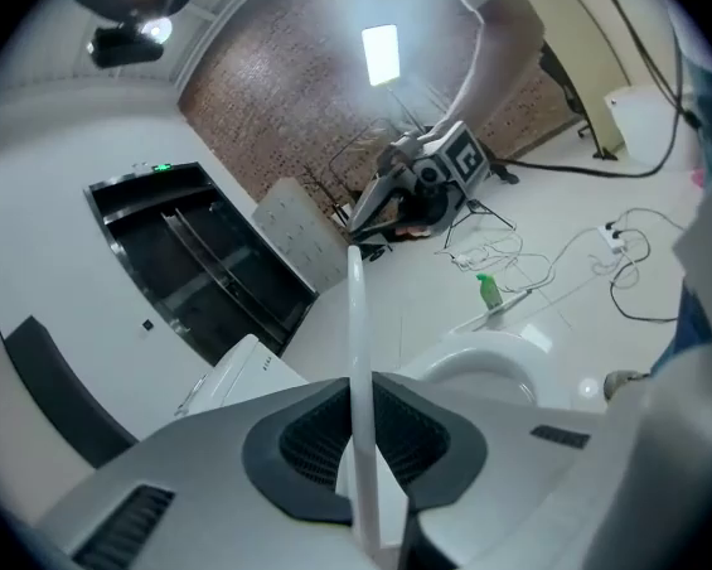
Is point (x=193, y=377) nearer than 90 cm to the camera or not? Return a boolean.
false
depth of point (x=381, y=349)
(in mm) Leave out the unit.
1214
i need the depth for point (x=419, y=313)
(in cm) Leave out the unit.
123.2
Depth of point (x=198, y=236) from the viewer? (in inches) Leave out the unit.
85.8
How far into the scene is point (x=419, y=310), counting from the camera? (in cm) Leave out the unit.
125.0
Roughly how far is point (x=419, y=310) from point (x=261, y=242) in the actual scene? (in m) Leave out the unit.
2.734
